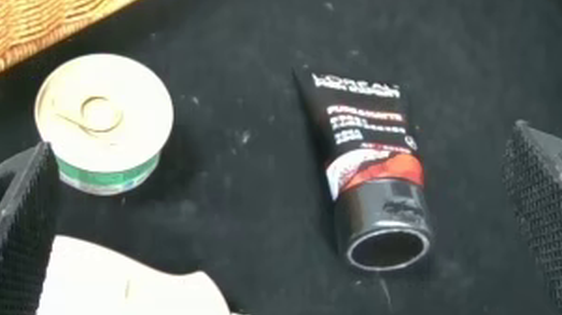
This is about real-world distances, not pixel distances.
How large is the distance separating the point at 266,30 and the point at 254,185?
108mm

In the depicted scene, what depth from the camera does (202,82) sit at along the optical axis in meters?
0.354

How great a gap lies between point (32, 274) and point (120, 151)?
0.181 meters

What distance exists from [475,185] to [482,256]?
0.148 feet

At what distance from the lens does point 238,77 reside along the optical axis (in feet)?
1.188

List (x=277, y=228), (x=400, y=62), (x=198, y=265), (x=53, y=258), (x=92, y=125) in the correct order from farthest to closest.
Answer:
(x=400, y=62) → (x=277, y=228) → (x=198, y=265) → (x=92, y=125) → (x=53, y=258)

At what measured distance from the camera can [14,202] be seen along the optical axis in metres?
0.097

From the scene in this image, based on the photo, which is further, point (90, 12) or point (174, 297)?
point (90, 12)

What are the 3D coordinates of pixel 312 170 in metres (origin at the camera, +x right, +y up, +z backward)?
(0.017, -0.008, -0.348)

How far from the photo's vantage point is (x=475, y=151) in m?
0.385

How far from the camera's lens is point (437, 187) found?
0.366 m

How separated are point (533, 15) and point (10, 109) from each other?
1.198 feet

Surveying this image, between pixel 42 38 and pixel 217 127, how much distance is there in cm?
10.9

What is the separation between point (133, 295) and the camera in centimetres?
26.0

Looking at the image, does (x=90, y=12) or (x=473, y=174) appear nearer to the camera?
(x=90, y=12)

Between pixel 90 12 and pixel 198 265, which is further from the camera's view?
pixel 90 12

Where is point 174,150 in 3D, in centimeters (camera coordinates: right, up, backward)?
(-5.9, 0.4, -32.9)

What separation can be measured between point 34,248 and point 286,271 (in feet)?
0.723

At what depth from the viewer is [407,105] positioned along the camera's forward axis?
378mm

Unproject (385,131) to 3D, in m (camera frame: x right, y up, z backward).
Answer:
(0.056, 0.014, -0.334)

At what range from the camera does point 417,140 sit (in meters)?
0.377

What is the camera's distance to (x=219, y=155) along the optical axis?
335 mm

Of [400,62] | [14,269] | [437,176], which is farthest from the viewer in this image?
[400,62]
